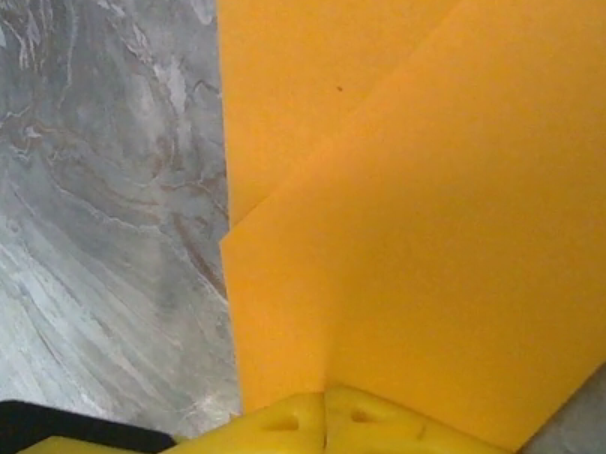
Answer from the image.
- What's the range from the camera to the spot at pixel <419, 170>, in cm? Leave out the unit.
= 6.9
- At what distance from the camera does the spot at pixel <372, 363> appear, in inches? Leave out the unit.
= 3.3
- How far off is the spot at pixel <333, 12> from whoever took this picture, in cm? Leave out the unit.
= 7.3
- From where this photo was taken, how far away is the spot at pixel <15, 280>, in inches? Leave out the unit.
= 9.0
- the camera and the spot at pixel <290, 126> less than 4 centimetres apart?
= no
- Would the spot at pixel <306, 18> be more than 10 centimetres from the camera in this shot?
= no
